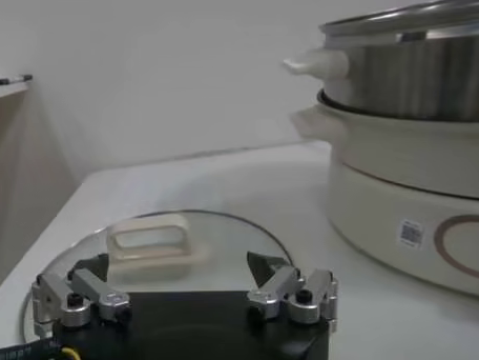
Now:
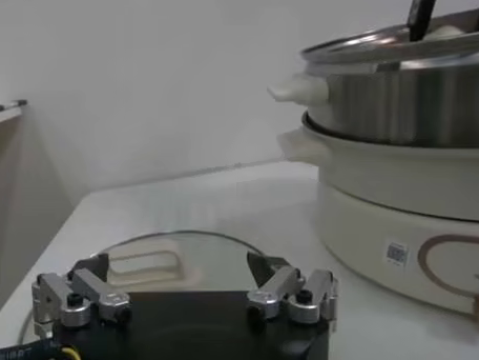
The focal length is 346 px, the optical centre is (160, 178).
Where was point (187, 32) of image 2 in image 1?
[199, 8]
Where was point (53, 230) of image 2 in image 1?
[55, 208]
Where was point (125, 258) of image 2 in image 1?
[131, 231]
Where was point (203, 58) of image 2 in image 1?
[214, 36]
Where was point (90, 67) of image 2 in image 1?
[98, 43]
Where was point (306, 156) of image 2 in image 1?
[320, 133]
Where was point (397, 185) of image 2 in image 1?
[416, 163]
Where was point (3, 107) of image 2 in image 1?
[9, 81]
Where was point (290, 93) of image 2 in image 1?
[308, 66]
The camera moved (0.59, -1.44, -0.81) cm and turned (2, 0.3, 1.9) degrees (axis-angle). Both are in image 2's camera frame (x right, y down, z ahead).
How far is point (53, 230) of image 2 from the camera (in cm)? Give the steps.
In image 1: (55, 208)
Lens distortion: small
With the camera's turn undone = (55, 208) rotated by (-2, -0.3, -1.9) degrees = (54, 224)
Disparity in y = 224 - 230 = -6 px, too small to triangulate
Depth ≈ 80.7 cm
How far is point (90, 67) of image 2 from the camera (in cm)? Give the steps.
In image 1: (98, 43)
Lens distortion: small
With the camera's turn undone = (98, 43) rotated by (-2, -0.3, -1.9) degrees = (93, 59)
Disparity in y = 59 - 67 = -8 px, too small to triangulate
Depth ≈ 67.8 cm
